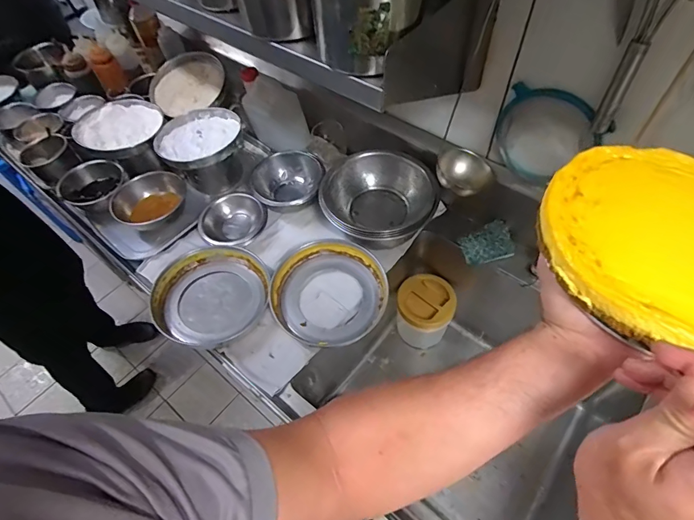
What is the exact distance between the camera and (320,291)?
863 mm

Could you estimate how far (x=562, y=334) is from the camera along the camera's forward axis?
33.4 cm

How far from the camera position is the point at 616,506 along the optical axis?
0.252 m

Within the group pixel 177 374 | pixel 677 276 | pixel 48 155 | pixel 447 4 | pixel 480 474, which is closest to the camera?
pixel 677 276

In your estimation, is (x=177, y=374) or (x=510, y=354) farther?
(x=177, y=374)

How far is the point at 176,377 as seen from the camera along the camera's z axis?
1609mm

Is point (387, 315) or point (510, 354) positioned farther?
point (387, 315)

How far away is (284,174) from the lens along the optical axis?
1004 mm

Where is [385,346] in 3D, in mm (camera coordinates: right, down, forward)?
(104, 237, 1124)

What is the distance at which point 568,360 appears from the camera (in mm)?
326

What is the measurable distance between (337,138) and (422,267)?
401mm

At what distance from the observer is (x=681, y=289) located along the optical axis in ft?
1.037

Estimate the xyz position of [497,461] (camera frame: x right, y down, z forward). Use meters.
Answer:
(0.333, 0.446, 0.907)

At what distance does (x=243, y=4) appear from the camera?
0.590m

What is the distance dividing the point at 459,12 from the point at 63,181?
96.6cm

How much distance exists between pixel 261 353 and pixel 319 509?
0.493 metres

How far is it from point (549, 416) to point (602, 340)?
7.4 centimetres

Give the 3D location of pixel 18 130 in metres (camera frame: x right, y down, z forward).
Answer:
(-0.910, -0.358, 1.126)

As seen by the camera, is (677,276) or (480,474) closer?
(677,276)

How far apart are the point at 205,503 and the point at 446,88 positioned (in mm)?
655

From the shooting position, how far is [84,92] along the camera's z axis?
3.994 feet

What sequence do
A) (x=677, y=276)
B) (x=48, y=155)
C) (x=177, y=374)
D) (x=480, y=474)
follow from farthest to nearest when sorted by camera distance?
1. (x=177, y=374)
2. (x=48, y=155)
3. (x=480, y=474)
4. (x=677, y=276)

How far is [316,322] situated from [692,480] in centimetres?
64.8
